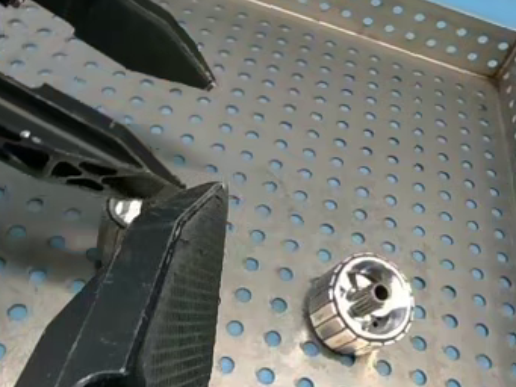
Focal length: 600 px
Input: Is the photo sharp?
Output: It is fairly clear overall, though a little soft in fine detail.
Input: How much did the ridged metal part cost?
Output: Can't tell from the photo.
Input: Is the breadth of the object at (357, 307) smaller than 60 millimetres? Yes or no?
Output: yes
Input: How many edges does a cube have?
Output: Twelve
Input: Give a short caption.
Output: Gripper near a metal part on a perforated tray
